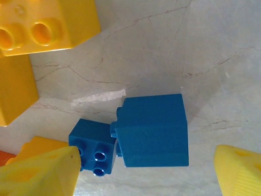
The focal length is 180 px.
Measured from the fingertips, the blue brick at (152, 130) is 1.3 cm away.
